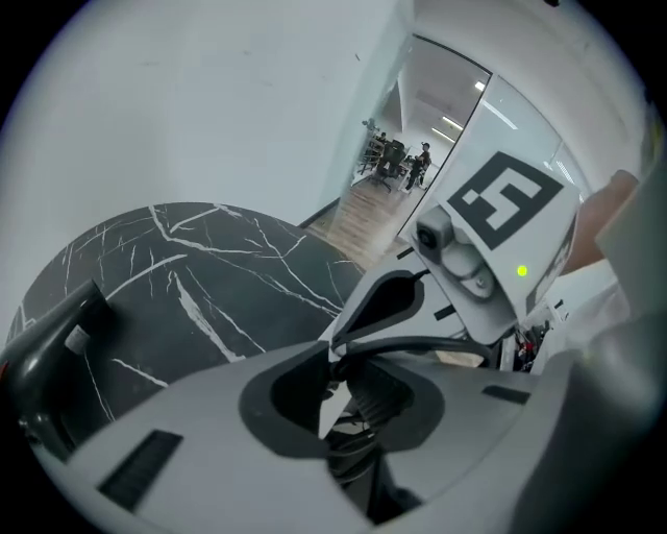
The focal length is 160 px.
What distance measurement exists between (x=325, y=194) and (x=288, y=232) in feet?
4.313

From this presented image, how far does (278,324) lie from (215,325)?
69mm

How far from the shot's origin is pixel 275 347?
14.7 cm

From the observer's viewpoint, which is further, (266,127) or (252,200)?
(252,200)

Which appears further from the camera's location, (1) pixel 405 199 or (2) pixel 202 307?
(1) pixel 405 199

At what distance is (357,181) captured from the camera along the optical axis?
301.1cm

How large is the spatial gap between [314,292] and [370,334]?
112 mm

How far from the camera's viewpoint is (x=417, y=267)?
116mm

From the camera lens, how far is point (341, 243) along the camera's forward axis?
5.016 feet

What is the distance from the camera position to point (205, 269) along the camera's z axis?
171mm

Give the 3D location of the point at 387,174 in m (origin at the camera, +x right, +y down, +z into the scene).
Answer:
(1.233, -2.148, 3.248)

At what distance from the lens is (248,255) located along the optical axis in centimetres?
21.0

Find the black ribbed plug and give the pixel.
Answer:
(366, 404)

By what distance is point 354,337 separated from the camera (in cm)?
11.7

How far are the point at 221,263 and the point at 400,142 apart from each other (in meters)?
4.073

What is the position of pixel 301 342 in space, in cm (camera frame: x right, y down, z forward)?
(-3.5, 8.2, 15.9)

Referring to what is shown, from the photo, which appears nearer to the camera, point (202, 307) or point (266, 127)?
point (202, 307)

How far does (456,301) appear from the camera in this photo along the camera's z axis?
0.264 feet
